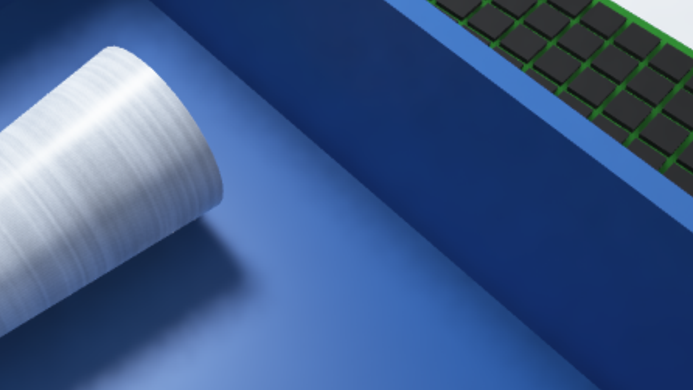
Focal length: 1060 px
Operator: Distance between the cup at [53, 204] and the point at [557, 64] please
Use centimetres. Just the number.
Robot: 23.7
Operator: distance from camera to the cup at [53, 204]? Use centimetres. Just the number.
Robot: 37.0
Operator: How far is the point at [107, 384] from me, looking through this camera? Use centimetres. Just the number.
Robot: 40.5
